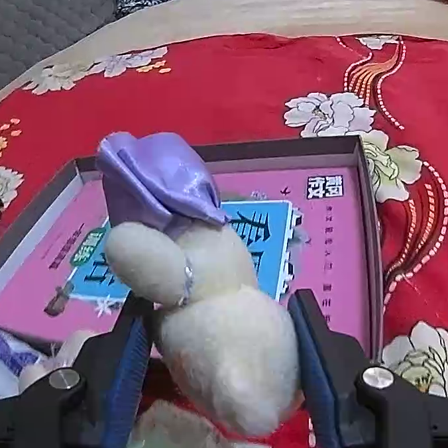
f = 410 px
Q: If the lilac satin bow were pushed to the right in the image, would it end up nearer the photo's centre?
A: yes
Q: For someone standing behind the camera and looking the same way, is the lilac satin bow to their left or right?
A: left
